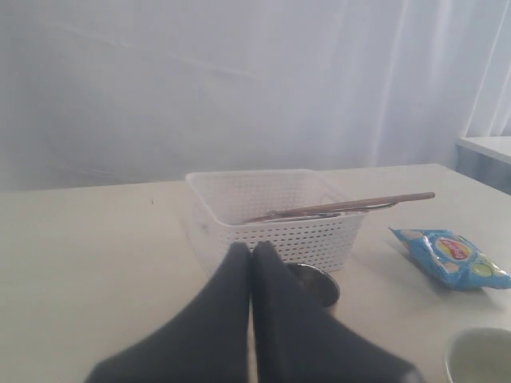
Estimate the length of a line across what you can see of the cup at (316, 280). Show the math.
Physical size: about 5.3 cm
Opposite edges: (300, 263), (337, 302)
Size in pixels = sqrt((337 - 300)^2 + (302 - 263)^2) = 54 px
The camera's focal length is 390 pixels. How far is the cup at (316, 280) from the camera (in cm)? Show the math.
Depth = focal length * physical size / size in pixels = 390 * 5.3 / 54 = 38.3 cm
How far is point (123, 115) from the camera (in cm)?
80.5
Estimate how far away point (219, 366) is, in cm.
5.5
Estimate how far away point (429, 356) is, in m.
0.42
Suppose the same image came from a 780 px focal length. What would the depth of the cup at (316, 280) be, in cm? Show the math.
Depth = focal length * physical size / size in pixels = 780 * 5.3 / 54 = 76.6 cm
